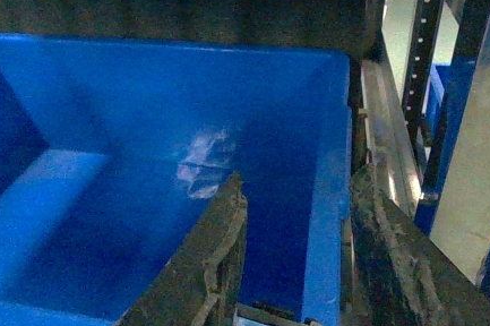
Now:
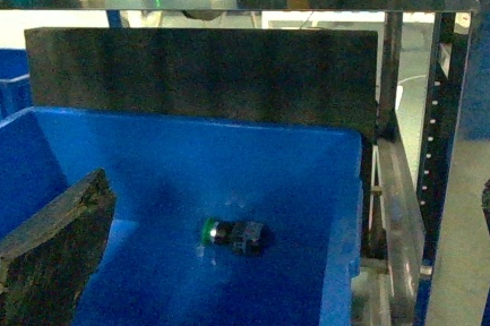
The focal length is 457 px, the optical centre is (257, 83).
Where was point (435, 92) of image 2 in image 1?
[424, 9]
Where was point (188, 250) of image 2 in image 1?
[162, 184]
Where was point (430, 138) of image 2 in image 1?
[417, 58]
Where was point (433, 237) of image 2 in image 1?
[440, 173]
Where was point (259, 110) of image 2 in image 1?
[235, 31]
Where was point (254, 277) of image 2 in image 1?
hidden
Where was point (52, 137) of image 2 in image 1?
[5, 67]
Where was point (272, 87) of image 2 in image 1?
[248, 5]
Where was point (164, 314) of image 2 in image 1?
[139, 251]
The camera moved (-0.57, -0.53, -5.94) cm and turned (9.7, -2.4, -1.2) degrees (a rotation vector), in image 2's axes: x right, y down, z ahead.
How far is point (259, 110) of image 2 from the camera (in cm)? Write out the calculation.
Same point in image 1: (235, 31)
Lens distortion: small
With the camera's turn undone = (235, 31) rotated by (-9.7, 2.4, 1.2) degrees = (255, 108)
Disparity in x = 255 - 259 = -4 px, too small to triangulate
Estimated depth ≈ 57.4 cm
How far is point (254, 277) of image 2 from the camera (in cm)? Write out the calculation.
Same point in image 1: hidden, so can't triangulate
Estimated depth ≈ 54.1 cm
